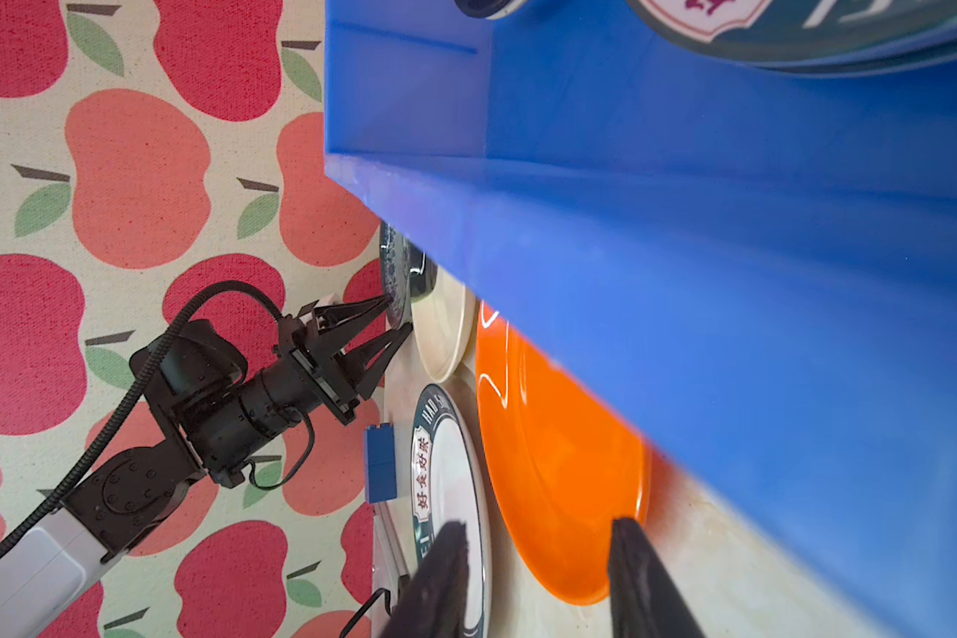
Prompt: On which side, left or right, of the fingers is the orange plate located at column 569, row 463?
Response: right

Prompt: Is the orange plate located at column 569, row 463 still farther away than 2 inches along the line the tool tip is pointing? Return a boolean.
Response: True

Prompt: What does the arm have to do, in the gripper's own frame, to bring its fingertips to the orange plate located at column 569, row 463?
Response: Right by 0.7 inches / down by 3.4 inches / forward by 3.8 inches

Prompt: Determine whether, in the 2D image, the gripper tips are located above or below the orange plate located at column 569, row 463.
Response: Below

